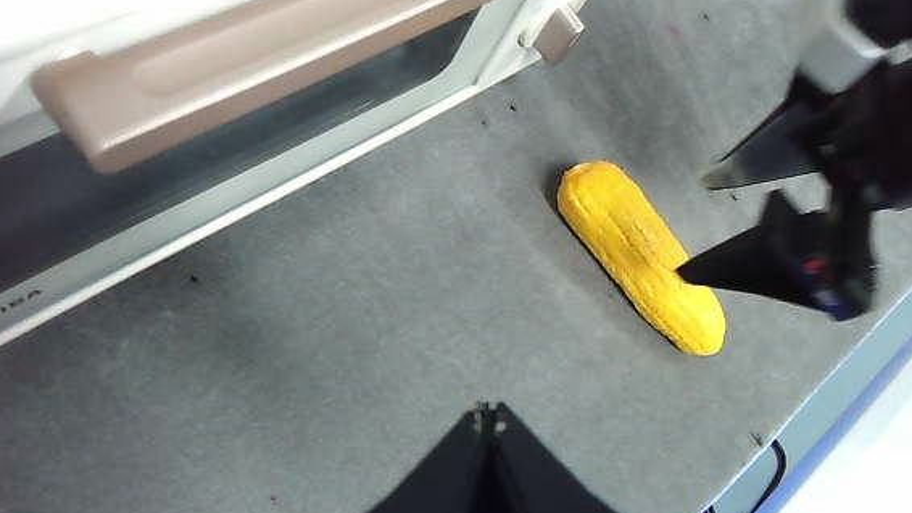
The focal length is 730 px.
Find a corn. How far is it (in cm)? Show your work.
Position in the image: (603, 205)
Edges: (573, 168), (718, 349)
Size in pixels = sqrt((718 - 573)^2 + (349 - 168)^2) = 232 px
Actual size ≈ 13.5 cm
Depth = focal length * actual size / size in pixels = 730 * 13.5 / 232 = 42.5 cm
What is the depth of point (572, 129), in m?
0.467
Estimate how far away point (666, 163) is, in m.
0.486
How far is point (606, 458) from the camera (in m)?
0.397
